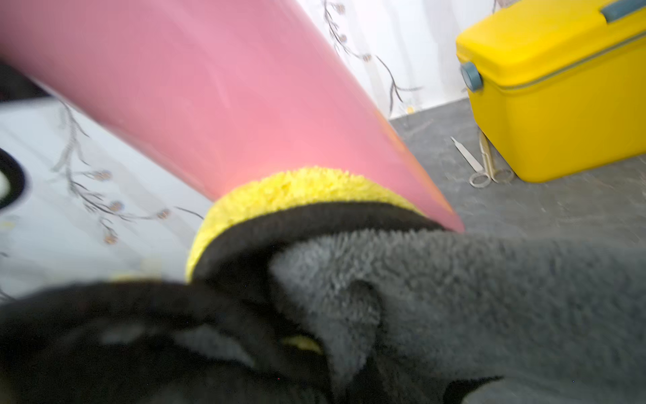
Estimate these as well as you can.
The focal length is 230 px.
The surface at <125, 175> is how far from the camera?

49.4 cm, roughly.

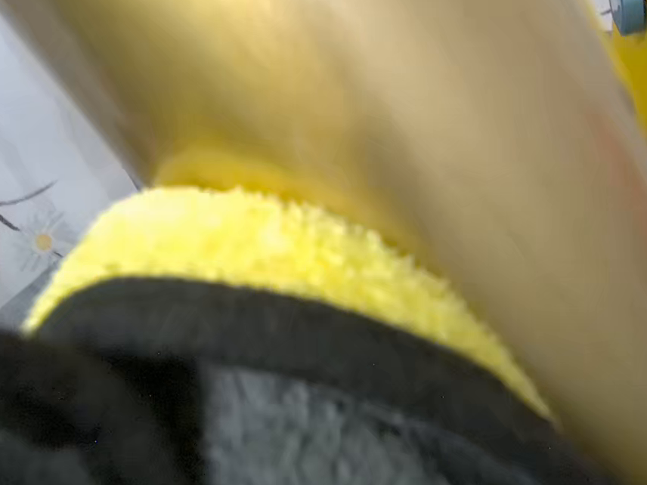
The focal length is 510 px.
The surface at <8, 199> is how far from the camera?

57.2 cm, roughly.

